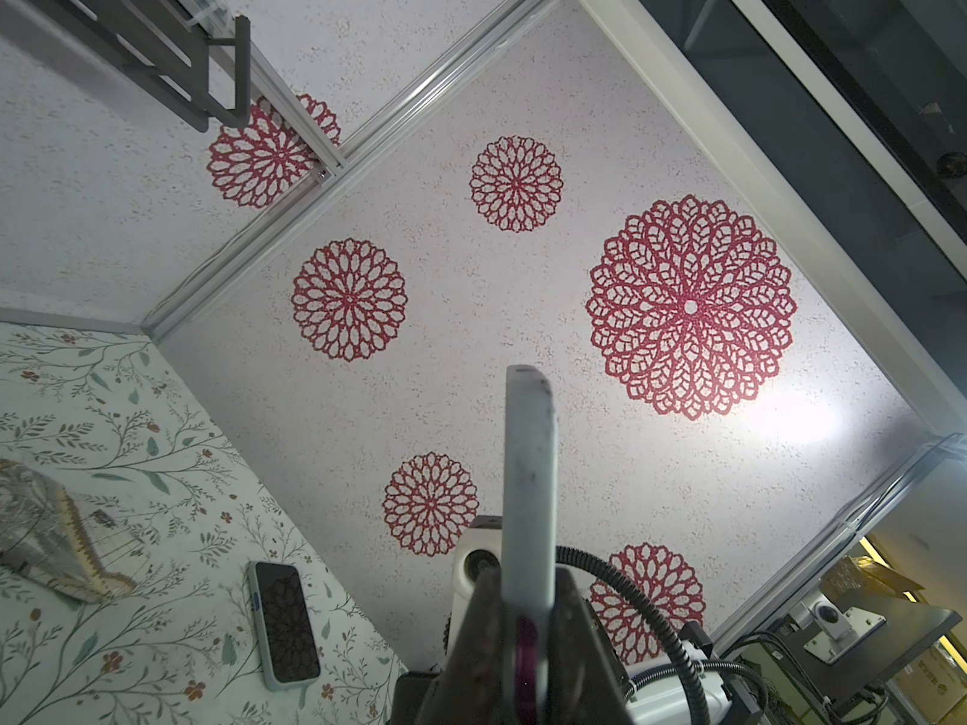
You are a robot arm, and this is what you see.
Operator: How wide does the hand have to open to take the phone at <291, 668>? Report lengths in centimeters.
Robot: Roughly 7 centimeters.
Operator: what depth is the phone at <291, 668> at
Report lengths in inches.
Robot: Roughly 18 inches.
